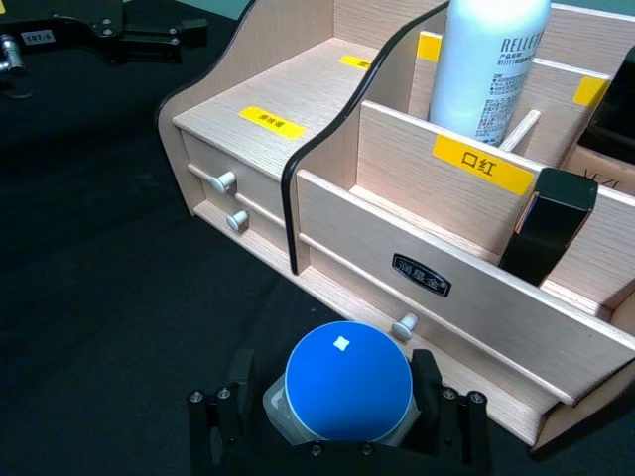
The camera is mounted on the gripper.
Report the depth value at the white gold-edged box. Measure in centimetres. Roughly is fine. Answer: Not in frame
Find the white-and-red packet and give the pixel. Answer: Can't see any white-and-red packet
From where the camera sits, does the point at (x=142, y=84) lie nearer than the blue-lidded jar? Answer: Nope
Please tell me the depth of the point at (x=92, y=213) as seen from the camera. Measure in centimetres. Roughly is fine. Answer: 32
